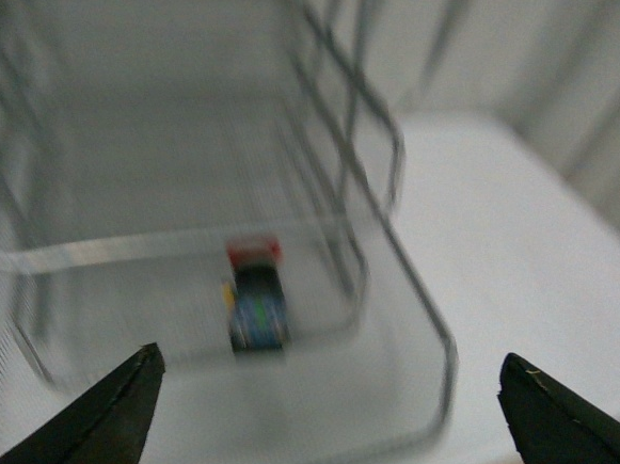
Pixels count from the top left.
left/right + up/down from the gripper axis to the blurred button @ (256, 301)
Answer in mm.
27 mm to the left / 91 mm down

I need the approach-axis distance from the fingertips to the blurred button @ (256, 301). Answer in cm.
14.7 cm

